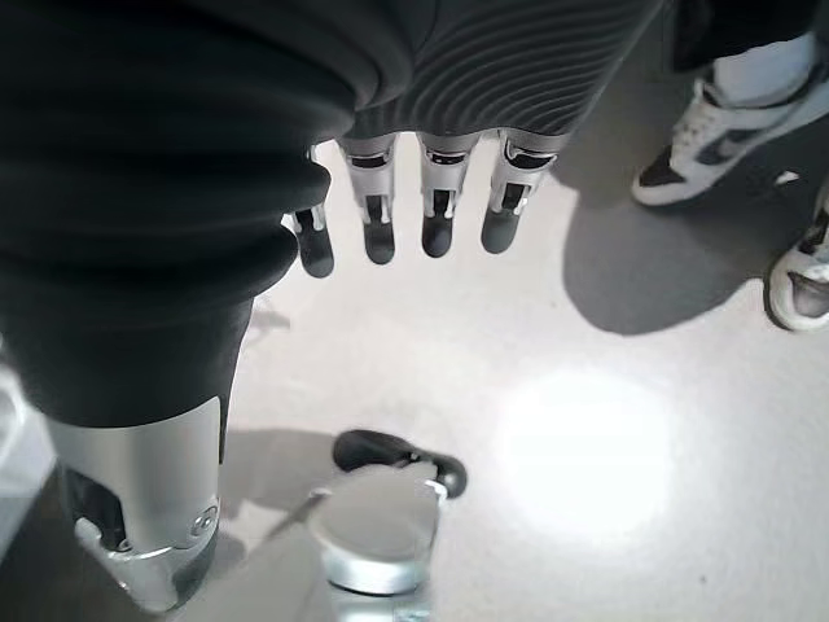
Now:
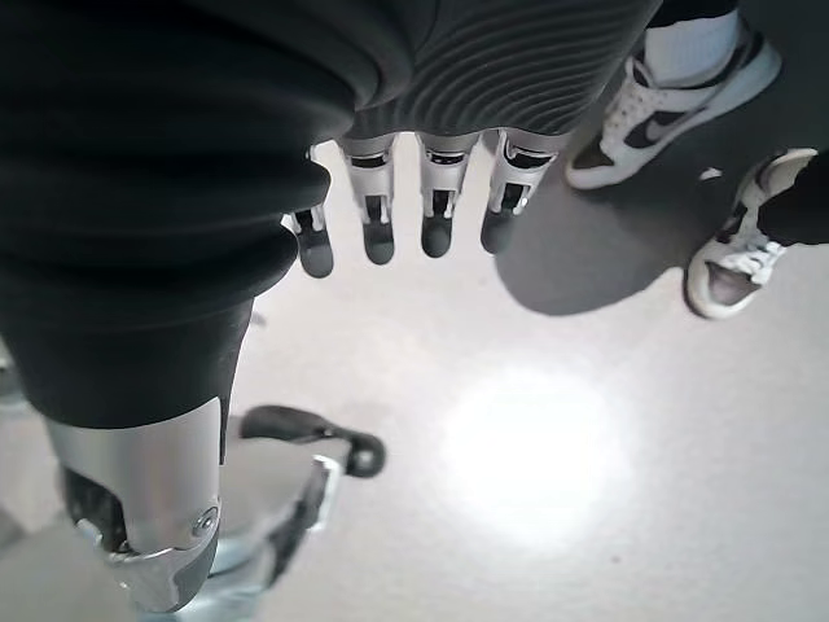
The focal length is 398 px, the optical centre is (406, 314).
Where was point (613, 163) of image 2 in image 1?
[684, 180]
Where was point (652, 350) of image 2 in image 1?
[732, 366]
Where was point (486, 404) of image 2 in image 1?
[561, 426]
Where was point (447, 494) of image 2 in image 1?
[528, 514]
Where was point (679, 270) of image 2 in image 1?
[759, 281]
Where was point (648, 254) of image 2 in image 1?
[724, 267]
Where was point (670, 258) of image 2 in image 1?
[748, 270]
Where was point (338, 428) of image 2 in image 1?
[422, 451]
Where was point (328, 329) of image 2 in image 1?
[403, 357]
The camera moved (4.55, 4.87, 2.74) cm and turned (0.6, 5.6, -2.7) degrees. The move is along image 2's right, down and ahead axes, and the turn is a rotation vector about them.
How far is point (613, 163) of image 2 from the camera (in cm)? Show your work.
Same point in image 1: (684, 180)
Lens distortion: small
With the camera's turn undone = (684, 180) rotated by (-0.6, -5.6, 2.7) degrees = (634, 204)
Shift in y = 204 - 163 = 41 px
Pixels from centre = 204 - 314 = -110 px
Depth = (focal length × move down - pixels from centre × move ahead) / shift = (398 × 4.87 - (-110) × 2.74) / 41 = (1938.26 - (-301.4)) / 41 = 2239.66 / 41 = 54.6 cm
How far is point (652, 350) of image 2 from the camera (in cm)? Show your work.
Same point in image 1: (732, 366)
Lens distortion: small
With the camera's turn undone = (732, 366) rotated by (-0.6, -5.6, 2.7) degrees = (669, 380)
Shift in y = 380 - 350 = 30 px
Pixels from centre = 380 - 314 = 66 px
Depth = (focal length × move down - pixels from centre × move ahead) / shift = (398 × 4.87 - 66 × 2.74) / 30 = (1938.26 - 180.84) / 30 = 1757.42 / 30 = 58.6 cm
